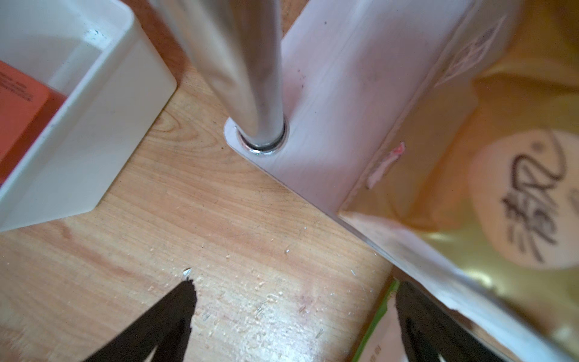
Should the arm shift up or down, in the image from its camera, to be aimed at the white box at 79,44? Tell me briefly. Move up in the image.
gripper has to go left to reach the white box at 79,44? Yes.
In the approach direction, what's the distance between the fingertips and the white box at 79,44 in inches? Tell me briefly. Around 5.7 inches forward.
